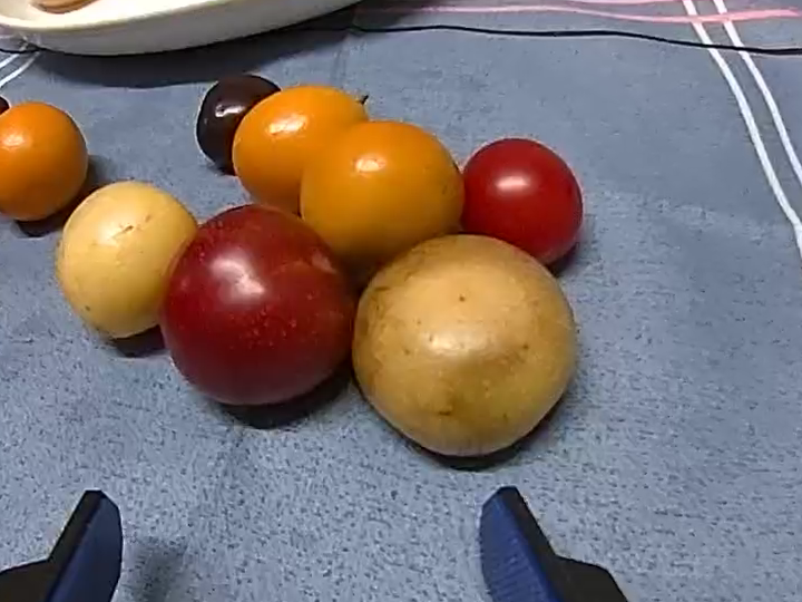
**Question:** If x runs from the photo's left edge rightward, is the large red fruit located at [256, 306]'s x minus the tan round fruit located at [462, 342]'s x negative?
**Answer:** Yes

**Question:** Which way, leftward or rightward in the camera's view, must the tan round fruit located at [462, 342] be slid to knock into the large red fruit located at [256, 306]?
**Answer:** Leftward

